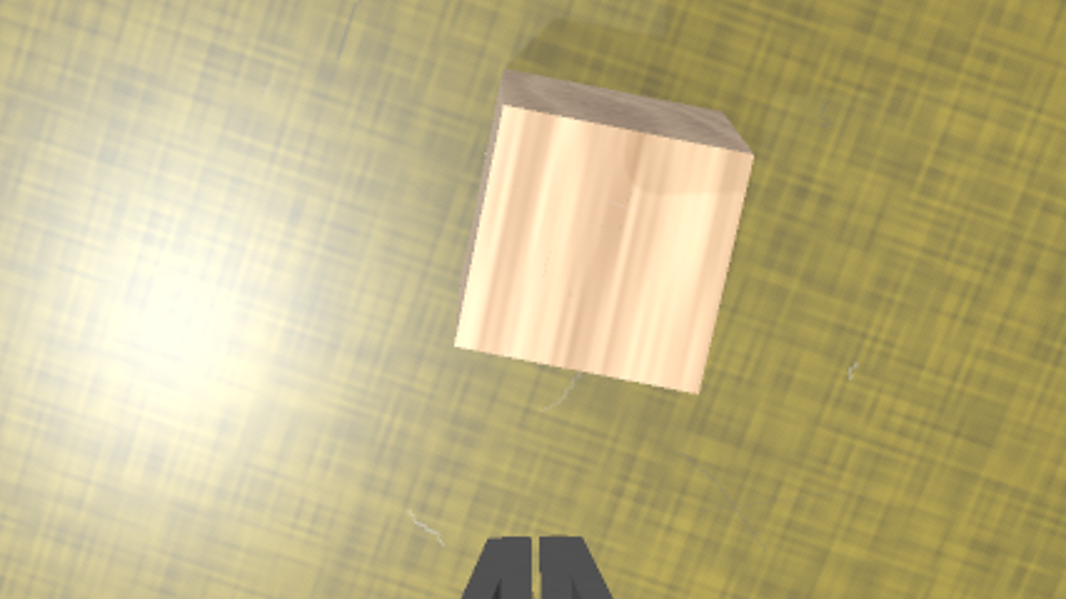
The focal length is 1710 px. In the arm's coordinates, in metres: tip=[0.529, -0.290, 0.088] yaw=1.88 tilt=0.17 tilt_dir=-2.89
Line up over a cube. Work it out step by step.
Cube: at (602, 230)
Where the gripper would land: (522, 260)
Gap right in the picture ≈ 0.012 m
Gap up in the picture ≈ 0.004 m
Picture right, in the arm's axes = (cos(yaw), sin(yaw)) = (cos(1.88), sin(1.88)) = (-0.304, 0.953)
Picture up, in the arm's axes = (-sin(yaw), cos(yaw)) = (-0.953, -0.304)
Move = gap right × picture right + gap up × picture up = 0.012 × (-0.304, 0.953) + 0.004 × (-0.953, -0.304) = (-0.007, 0.010) m
New position = tip + move = (0.529, -0.290) + (-0.007, 0.010) = (0.522, -0.280) m
Length of the move = √((-0.007)² + 0.010²) = 0.012 m
Already lined up (within 0.02 m)? 0.012 < 0.02, so yes
